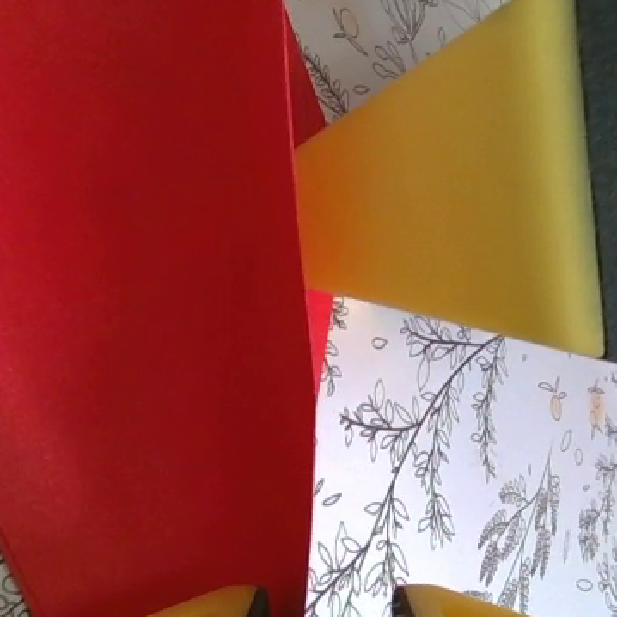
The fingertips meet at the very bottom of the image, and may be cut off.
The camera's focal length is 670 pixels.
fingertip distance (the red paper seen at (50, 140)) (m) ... 0.075
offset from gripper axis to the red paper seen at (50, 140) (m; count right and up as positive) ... (-0.038, 0.061)
